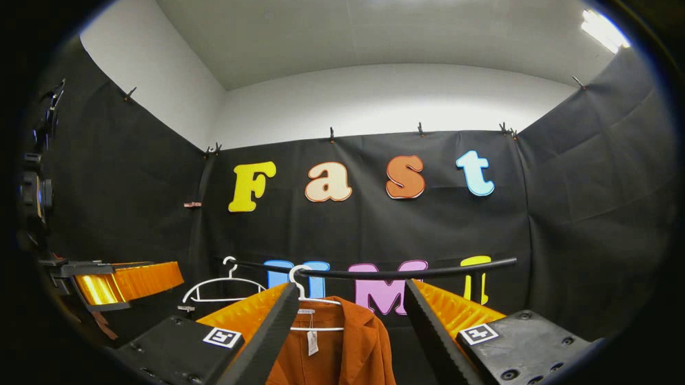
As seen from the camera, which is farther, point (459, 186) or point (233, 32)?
point (233, 32)

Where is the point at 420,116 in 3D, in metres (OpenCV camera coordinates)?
(0.632, -0.698, 1.618)

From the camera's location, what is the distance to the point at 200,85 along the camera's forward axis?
5.345ft

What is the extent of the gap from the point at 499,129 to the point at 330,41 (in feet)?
5.678

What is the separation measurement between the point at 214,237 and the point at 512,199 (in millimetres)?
1555

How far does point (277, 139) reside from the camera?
5.525 ft

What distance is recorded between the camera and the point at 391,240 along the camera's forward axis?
903 mm

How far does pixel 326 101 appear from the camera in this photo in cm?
179.6

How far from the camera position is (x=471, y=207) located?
89.9 centimetres

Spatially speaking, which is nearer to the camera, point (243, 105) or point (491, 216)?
point (491, 216)

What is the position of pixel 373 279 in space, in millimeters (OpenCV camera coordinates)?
(53, 171, 351)

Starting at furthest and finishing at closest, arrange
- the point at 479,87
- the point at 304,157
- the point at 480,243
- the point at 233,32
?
the point at 479,87
the point at 233,32
the point at 304,157
the point at 480,243

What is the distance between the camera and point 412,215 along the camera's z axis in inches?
36.72

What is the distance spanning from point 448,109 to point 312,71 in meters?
1.480

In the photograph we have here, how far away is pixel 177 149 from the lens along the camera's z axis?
3.154 feet

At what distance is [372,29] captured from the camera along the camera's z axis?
1.505 meters

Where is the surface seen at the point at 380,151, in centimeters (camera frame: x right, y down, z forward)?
(19.4, -23.7, 108.7)

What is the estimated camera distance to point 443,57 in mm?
1789

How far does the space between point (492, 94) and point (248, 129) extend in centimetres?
244.0

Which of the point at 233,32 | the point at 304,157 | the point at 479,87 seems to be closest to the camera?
the point at 304,157

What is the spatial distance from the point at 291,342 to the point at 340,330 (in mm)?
127

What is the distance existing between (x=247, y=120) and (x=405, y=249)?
71.69 inches

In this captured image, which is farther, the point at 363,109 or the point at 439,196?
the point at 363,109
